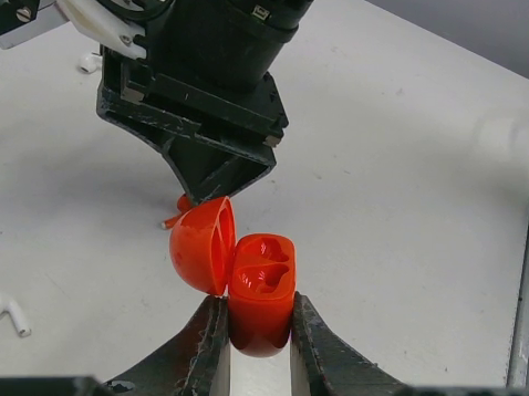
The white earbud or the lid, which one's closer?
the lid
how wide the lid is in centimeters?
approximately 2.2cm
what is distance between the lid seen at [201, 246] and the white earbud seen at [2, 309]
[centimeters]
approximately 16.6cm
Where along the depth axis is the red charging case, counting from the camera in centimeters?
approximately 13.6cm
